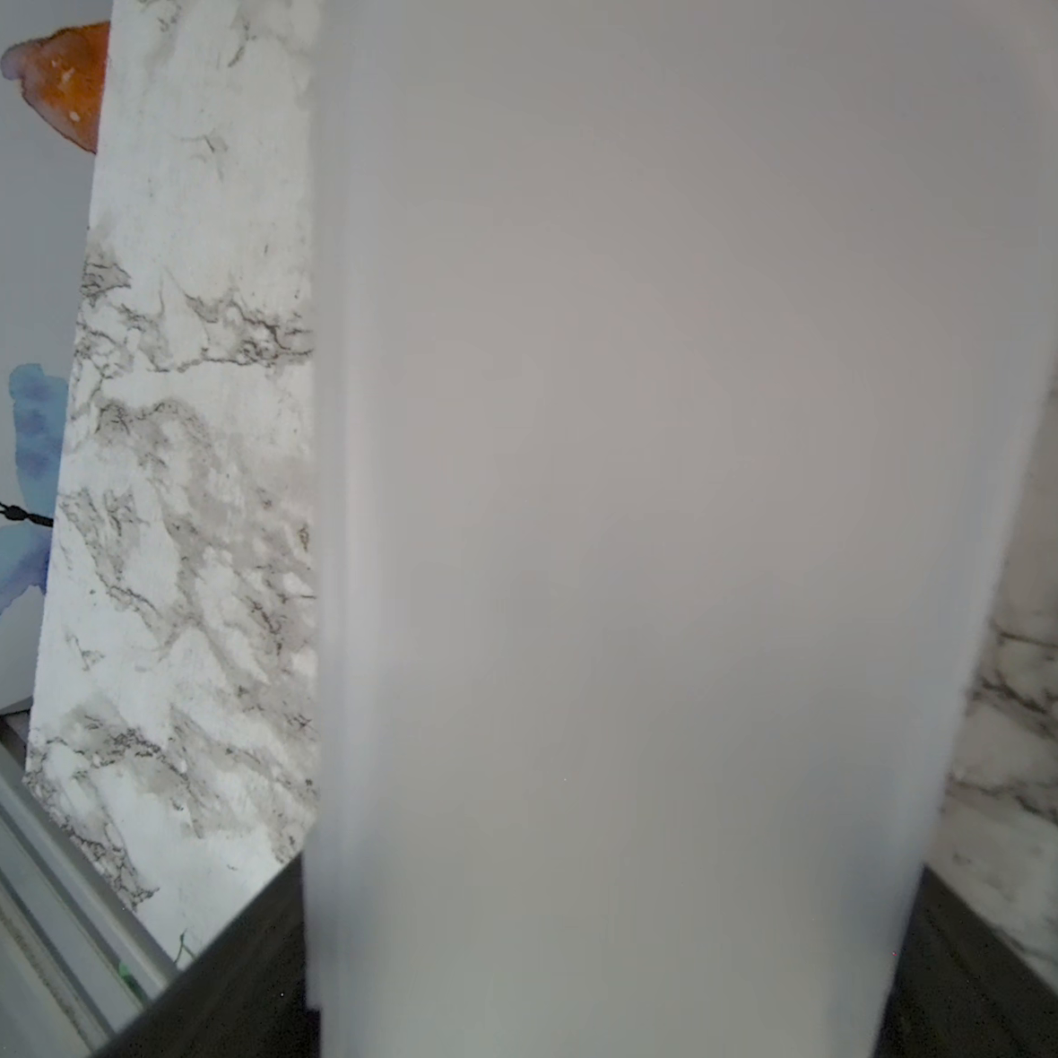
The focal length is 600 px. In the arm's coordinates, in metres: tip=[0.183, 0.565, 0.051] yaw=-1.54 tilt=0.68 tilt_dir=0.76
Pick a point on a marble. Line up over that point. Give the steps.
Marble: pixel (176, 674)
Where the gripper would land: (698, 788)
Gap right in the image: about -0.200 m
Gap up in the image: about 0.003 m
Image right, in the arm's axes = (cos(yaw), sin(yaw)) = (cos(-1.54), sin(-1.54)) = (0.031, -1.000)
Image up, in the arm's axes = (-sin(yaw), cos(yaw)) = (1.000, 0.031)
Move = gap right * image right + gap up * image up = -0.200 * (0.031, -1.000) + 0.003 * (1.000, 0.031) = (-0.003, 0.200) m
Target = tip + move = (0.183, 0.565) + (-0.003, 0.200) = (0.180, 0.765) m
Distance to move = sqrt((-0.003)^2 + 0.200^2) = 0.200 m
Lined up before the move (within 0.02 m)? 0.200 >= 0.02, so no
